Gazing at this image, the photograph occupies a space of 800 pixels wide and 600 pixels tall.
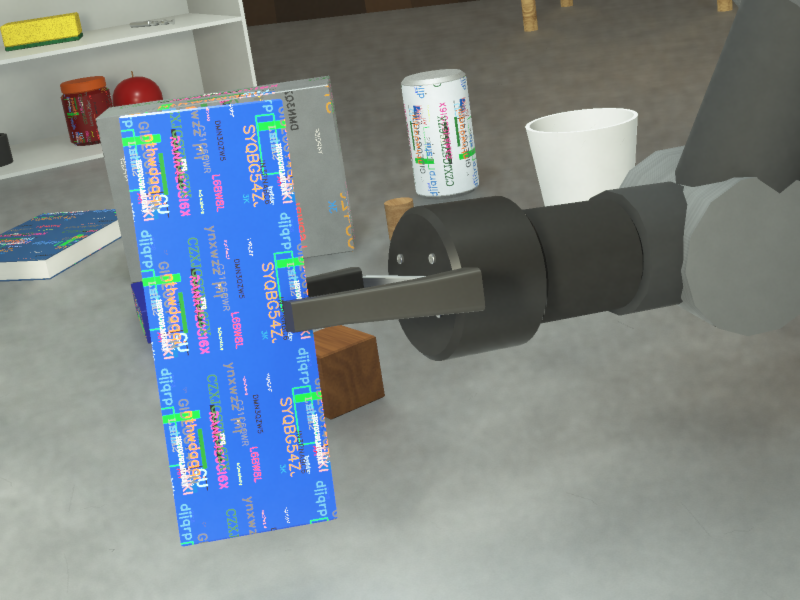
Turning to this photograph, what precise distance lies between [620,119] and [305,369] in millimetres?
572

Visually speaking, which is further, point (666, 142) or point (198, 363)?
point (666, 142)

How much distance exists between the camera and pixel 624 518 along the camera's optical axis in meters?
0.594

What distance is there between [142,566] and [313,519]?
0.130m

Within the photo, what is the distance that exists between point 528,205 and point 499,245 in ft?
2.001

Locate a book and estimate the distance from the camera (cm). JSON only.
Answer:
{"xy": [55, 243], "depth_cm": 121.4}

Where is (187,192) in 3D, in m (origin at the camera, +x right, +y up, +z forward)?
(-0.089, 0.045, 0.512)

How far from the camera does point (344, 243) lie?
3.633ft

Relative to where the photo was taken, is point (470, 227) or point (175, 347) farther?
point (470, 227)

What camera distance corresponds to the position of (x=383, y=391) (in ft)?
2.547

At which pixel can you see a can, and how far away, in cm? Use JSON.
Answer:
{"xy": [440, 133], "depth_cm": 122.3}

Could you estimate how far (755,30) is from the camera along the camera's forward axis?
0.596m

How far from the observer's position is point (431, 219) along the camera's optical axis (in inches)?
22.77

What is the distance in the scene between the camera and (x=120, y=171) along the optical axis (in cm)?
108.1

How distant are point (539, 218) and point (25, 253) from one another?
728 millimetres

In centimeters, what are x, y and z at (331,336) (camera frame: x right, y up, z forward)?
(-4.3, -2.3, 77.4)

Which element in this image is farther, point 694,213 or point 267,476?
point 694,213

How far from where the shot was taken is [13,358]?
0.956m

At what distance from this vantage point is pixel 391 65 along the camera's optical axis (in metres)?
2.269
